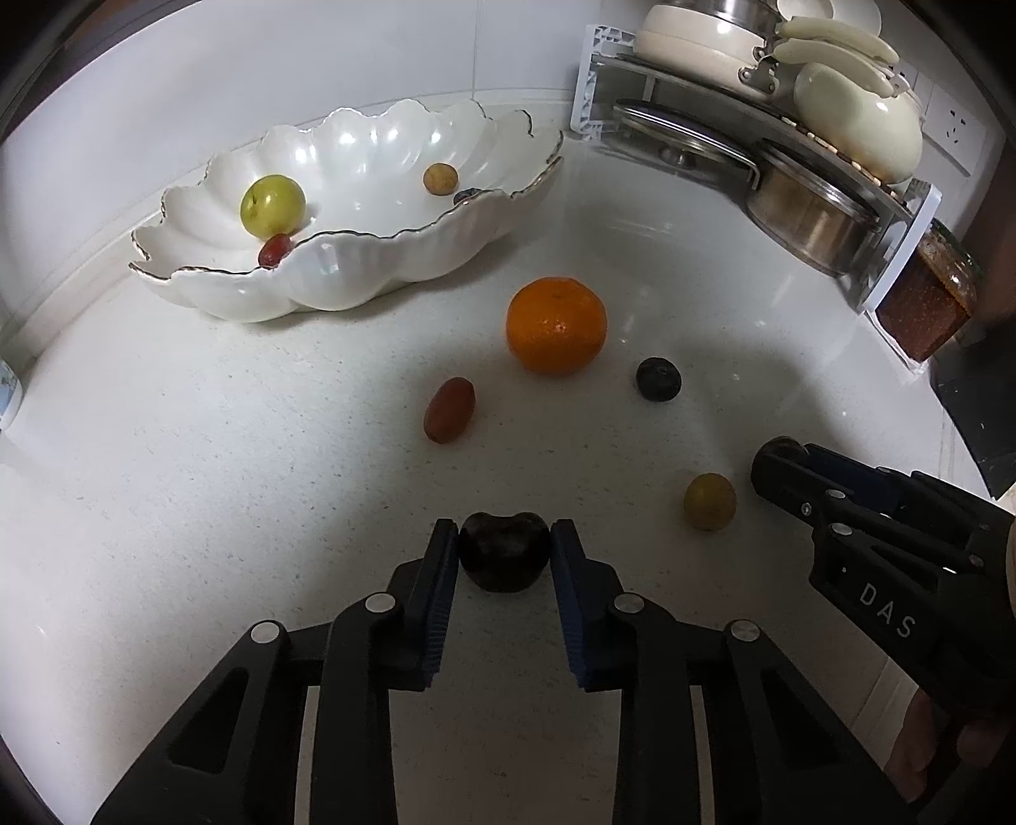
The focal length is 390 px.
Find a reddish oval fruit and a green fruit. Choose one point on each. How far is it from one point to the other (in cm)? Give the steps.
Reddish oval fruit: at (449, 410), depth ≈ 15.1 cm
Green fruit: at (272, 207), depth ≈ 19.2 cm
Gap in the image plane ≈ 19.1 cm
Depth gap = 19.2 − 15.1 = 4.1 cm
Straight-line distance = √(gap in the image plane² + depth gap²) = √(19.1² + 4.1²) = 19.5 cm
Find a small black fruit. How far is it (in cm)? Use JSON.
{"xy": [659, 379], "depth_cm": 16.7}
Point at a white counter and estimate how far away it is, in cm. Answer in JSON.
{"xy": [191, 508], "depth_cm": 13.0}
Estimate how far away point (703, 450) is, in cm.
16.2
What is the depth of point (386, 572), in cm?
12.8
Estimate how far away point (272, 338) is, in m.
0.183
